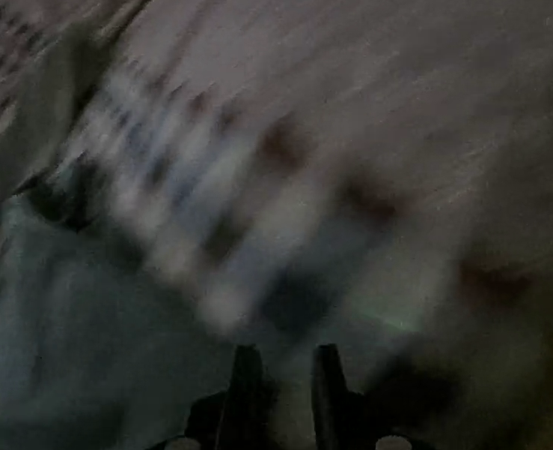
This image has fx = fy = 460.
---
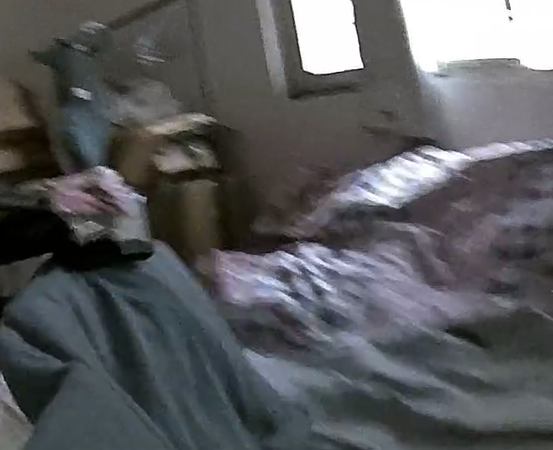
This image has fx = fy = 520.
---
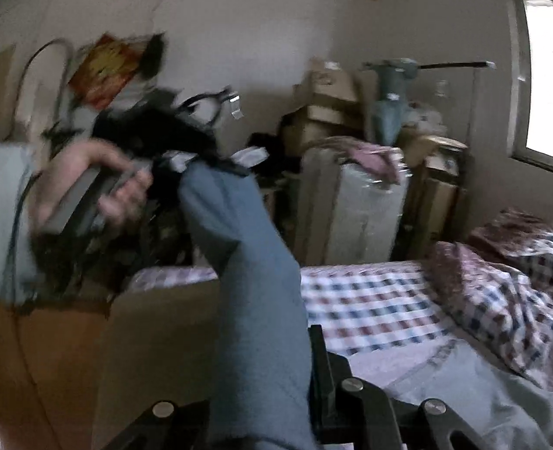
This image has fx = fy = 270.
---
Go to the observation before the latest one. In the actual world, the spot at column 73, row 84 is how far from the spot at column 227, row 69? Looks like 20.4 in.
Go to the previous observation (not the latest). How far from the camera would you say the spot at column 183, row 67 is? It's roughly 69.9 in from the lens.
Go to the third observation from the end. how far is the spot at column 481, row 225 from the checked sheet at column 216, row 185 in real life 4.7 in
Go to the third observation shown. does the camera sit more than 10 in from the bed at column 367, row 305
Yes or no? yes
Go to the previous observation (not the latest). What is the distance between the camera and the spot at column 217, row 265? Somewhere near 42.6 in.
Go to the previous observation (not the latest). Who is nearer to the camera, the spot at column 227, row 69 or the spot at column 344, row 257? The spot at column 344, row 257 is nearer.
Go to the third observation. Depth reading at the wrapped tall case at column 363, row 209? About 41.5 in from the camera.
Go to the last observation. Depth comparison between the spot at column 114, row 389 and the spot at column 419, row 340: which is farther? The spot at column 419, row 340 is further away.
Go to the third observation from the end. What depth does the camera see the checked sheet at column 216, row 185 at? Depth: 8.0 in.
